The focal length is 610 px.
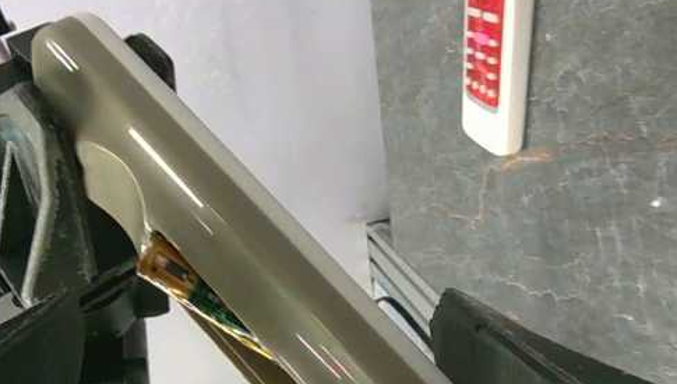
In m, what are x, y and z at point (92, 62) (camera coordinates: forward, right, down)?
(0.129, -0.054, -0.029)

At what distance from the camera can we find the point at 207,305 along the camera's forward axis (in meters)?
0.128

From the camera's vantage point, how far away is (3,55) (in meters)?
0.248

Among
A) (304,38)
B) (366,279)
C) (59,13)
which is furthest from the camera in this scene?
(366,279)

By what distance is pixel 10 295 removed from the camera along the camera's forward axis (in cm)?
18.8

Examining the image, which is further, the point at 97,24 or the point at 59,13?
the point at 59,13

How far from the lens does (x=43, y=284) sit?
163 millimetres

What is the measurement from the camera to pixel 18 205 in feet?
0.546

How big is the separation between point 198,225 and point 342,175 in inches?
23.60

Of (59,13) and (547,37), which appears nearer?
(547,37)

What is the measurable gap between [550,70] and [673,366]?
15.8 centimetres

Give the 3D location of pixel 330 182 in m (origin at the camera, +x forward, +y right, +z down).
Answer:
(0.720, -0.012, -0.011)

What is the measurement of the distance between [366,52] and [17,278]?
1.839 ft

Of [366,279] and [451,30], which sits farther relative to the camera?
[366,279]

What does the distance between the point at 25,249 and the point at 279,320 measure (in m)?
0.103

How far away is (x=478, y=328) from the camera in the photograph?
0.121 m

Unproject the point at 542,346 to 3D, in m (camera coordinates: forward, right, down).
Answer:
(0.107, 0.035, 0.027)

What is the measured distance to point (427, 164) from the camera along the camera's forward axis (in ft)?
1.749

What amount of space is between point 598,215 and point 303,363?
9.74 inches

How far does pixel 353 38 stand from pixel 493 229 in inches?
12.84

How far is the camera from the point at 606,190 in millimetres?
314

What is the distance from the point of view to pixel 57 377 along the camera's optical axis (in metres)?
0.120

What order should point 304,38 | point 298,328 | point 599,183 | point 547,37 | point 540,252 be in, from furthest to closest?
1. point 304,38
2. point 540,252
3. point 547,37
4. point 599,183
5. point 298,328
